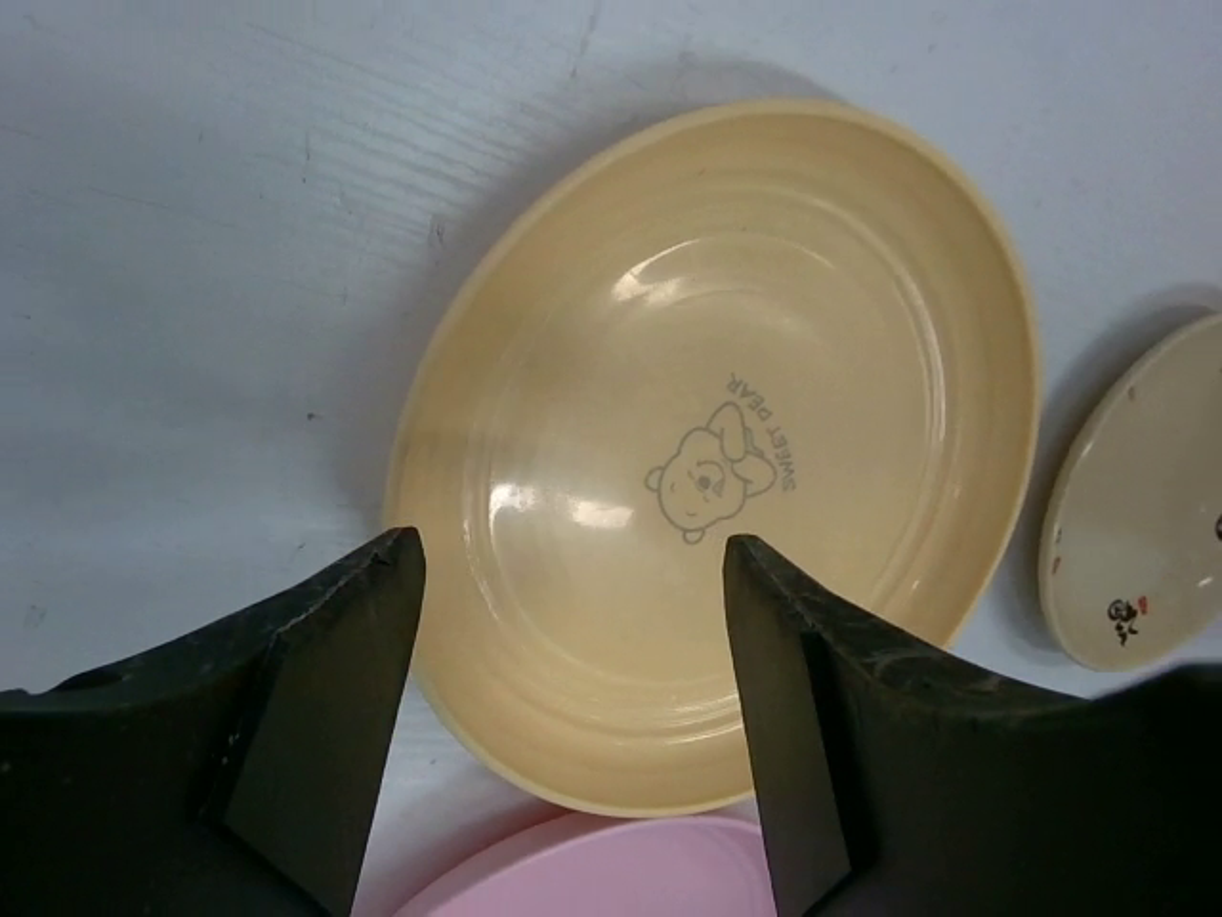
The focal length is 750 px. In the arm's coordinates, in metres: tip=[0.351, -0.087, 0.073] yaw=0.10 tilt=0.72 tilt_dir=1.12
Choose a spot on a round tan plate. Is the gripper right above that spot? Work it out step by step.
Round tan plate: pixel (757, 323)
Spot straight below the gripper: (499, 482)
Offset right in the image ≈ 0.075 m
Offset up in the image ≈ 0.037 m
Image right, in the arm's axes = (cos(yaw), sin(yaw)) = (cos(0.10), sin(0.10)) = (0.995, 0.100)
Image up, in the arm's axes = (-sin(yaw), cos(yaw)) = (-0.100, 0.995)
Move = offset right * image right + offset up * image up = 0.075 * (0.995, 0.100) + 0.037 * (-0.100, 0.995) = (0.071, 0.044) m
New position = tip + move = (0.351, -0.087) + (0.071, 0.044) = (0.422, -0.043) m
Distance to move = sqrt(0.071^2 + 0.044^2) = 0.084 m
Lined up (within 0.02 m)? 0.084 >= 0.02, so no
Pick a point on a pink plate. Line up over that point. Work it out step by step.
Pink plate: pixel (579, 864)
Spot straight below the gripper: (499, 482)
Offset right in the image ≈ 0.024 m
Offset up in the image ≈ -0.139 m
Image right, in the arm's axes = (cos(yaw), sin(yaw)) = (cos(0.10), sin(0.10)) = (0.995, 0.100)
Image up, in the arm's axes = (-sin(yaw), cos(yaw)) = (-0.100, 0.995)
Move = offset right * image right + offset up * image up = 0.024 * (0.995, 0.100) + (-0.139) * (-0.100, 0.995) = (0.038, -0.136) m
New position = tip + move = (0.351, -0.087) + (0.038, -0.136) = (0.389, -0.223) m
Distance to move = sqrt(0.038^2 + (-0.136)^2) = 0.141 m
Lined up before the move (within 0.02 m)? 0.141 >= 0.02, so no
